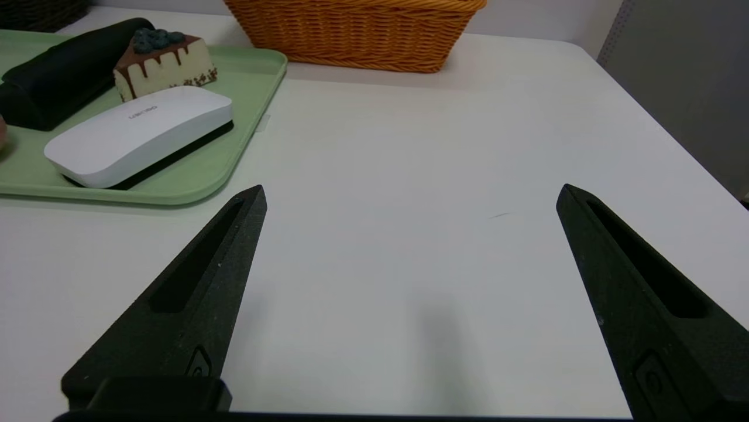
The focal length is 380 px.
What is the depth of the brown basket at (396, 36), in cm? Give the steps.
Physical size: about 23.5 cm
Edges: (248, 36), (459, 36)
Apparent size = 459 - 248 = 211 px
Depth = focal length * physical size / apparent size = 380 * 23.5 / 211 = 42.3 cm
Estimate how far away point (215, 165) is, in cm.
28.9
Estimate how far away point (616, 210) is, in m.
0.285
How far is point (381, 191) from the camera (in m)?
0.283
